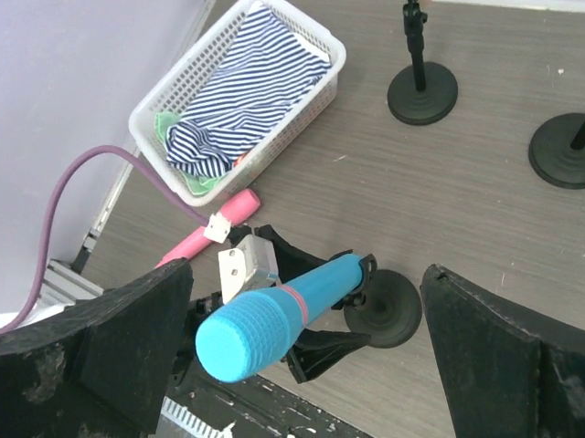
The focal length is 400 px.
I need to know which is nearer the camera, point 258,144 or point 4,319.
Answer:
Point 4,319.
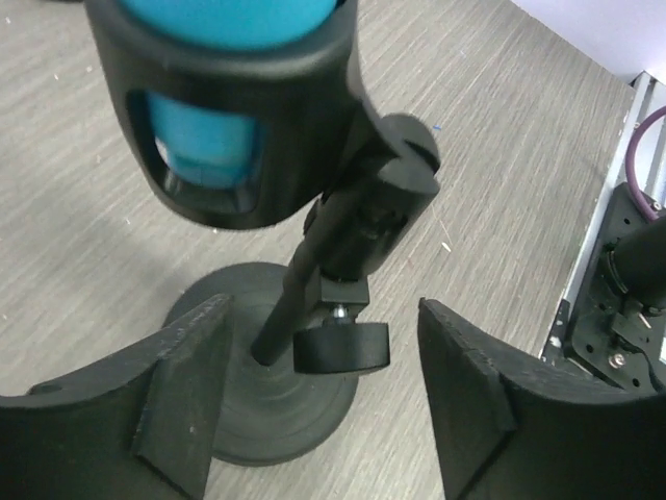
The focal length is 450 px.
I need to know which is nearer the camera, point 487,223 or point 363,285.
Answer:
Point 363,285.
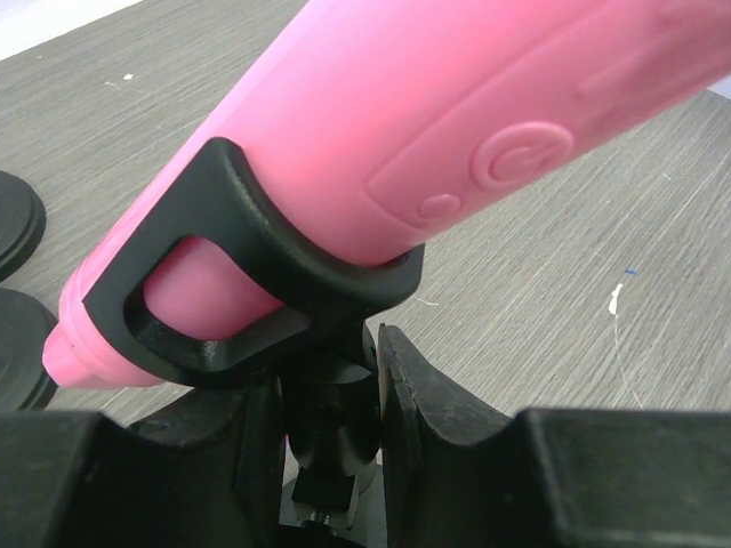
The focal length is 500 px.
I need to know which is nearer the camera, point 412,438 or point 10,275.
Answer:
Point 412,438.
